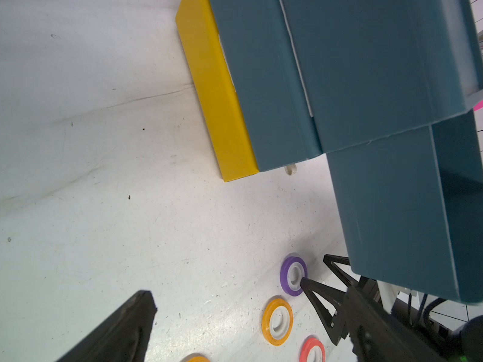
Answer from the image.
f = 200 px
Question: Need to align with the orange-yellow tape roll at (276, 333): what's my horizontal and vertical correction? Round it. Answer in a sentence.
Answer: Go 5 cm right and 23 cm down.

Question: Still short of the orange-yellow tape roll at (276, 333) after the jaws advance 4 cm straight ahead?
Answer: yes

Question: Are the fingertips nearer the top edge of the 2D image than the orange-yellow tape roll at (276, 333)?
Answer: Yes.

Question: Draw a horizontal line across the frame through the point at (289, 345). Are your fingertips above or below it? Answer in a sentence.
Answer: The fingertips appear above the point at (289, 345) in the frame.

